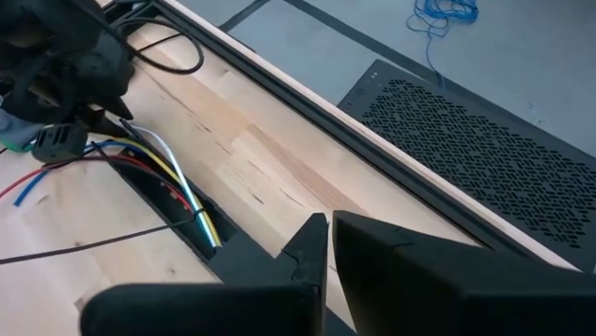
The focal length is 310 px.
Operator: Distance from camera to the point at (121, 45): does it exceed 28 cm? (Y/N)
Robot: Y
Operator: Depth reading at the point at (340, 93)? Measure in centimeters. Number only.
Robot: 146.8
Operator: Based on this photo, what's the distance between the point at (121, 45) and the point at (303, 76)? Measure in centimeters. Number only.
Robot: 123.5
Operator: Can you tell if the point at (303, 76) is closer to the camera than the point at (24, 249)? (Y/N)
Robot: N
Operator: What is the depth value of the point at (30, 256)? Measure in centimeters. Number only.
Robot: 38.8
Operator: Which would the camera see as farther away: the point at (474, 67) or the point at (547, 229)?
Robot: point at (474, 67)
